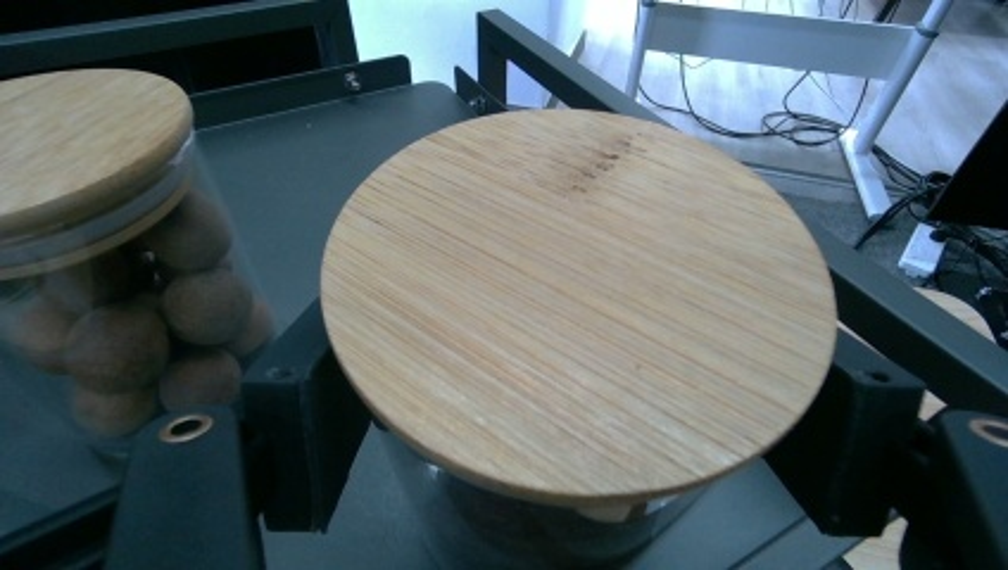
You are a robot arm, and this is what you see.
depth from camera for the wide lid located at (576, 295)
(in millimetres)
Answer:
Approximately 56 mm.
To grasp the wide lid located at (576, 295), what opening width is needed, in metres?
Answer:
Approximately 0.054 m.
